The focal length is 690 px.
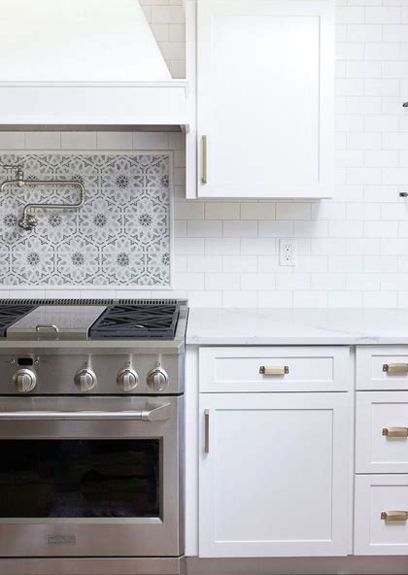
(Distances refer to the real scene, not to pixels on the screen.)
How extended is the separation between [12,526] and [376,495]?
49.1 inches

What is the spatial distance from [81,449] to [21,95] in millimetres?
1226

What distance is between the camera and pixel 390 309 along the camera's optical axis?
118 inches

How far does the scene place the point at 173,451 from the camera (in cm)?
227

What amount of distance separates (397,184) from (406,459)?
1.21m

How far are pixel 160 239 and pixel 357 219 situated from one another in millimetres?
855

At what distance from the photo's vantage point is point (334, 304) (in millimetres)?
3011

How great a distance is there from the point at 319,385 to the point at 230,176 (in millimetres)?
859

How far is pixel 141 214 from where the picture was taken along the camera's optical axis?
2954mm

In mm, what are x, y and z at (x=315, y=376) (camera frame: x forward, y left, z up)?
(2360, -382, -305)

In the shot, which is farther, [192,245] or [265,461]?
[192,245]

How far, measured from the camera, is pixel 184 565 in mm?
2339

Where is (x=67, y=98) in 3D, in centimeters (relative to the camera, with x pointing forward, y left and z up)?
(240, 48, 66)

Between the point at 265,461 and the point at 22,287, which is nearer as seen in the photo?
the point at 265,461

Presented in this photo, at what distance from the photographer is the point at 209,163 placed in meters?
2.62

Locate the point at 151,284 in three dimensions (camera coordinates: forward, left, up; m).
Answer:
(2.98, 0.23, 0.01)

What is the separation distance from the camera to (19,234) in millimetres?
2949

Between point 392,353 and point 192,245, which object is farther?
point 192,245

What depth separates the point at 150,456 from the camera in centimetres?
227

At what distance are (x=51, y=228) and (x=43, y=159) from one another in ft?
0.96

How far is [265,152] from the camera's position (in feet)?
8.61
